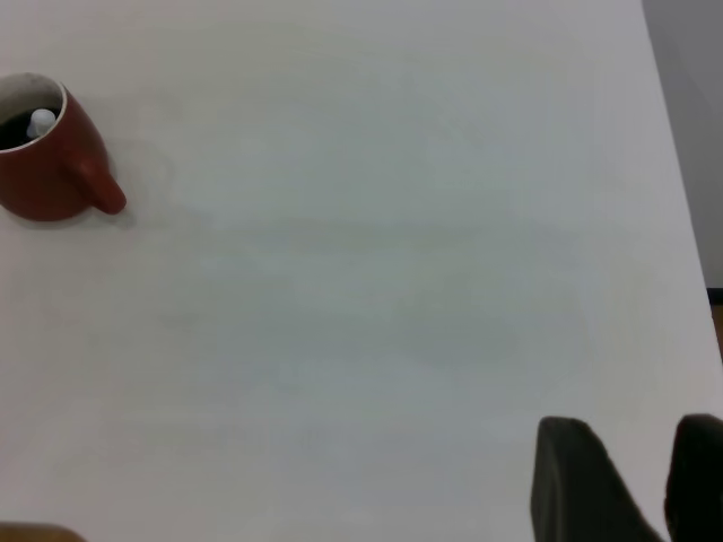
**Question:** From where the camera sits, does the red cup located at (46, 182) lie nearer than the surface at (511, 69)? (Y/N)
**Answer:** Y

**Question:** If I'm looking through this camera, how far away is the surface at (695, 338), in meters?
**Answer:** About 0.522 m.

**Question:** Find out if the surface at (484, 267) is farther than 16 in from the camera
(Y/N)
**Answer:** Y

